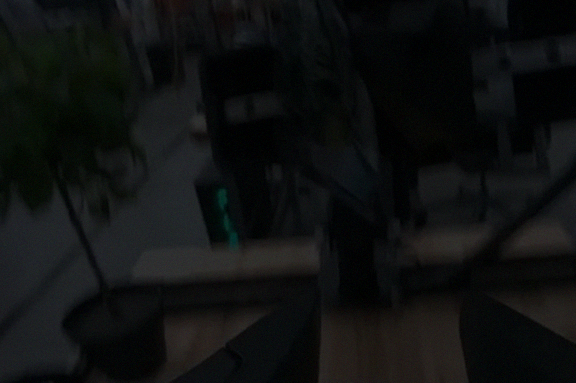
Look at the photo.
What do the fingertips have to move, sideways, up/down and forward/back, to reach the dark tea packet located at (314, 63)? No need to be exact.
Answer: 30mm left, 53mm up and 130mm forward to reach the dark tea packet located at (314, 63).
